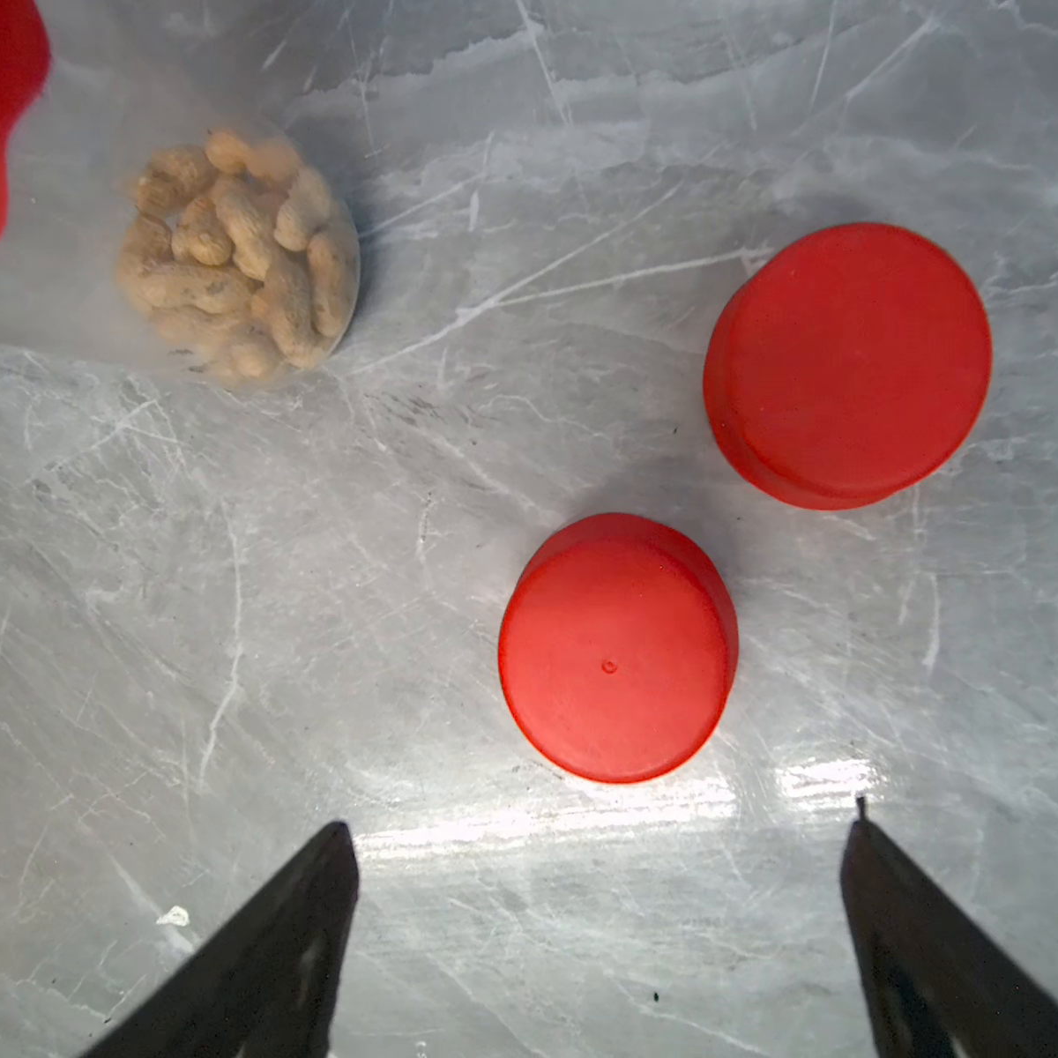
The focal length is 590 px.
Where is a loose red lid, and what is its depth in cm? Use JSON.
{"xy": [619, 649], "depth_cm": 16.4}
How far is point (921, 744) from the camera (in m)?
0.180
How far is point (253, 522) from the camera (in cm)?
20.7
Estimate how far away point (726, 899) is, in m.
0.192
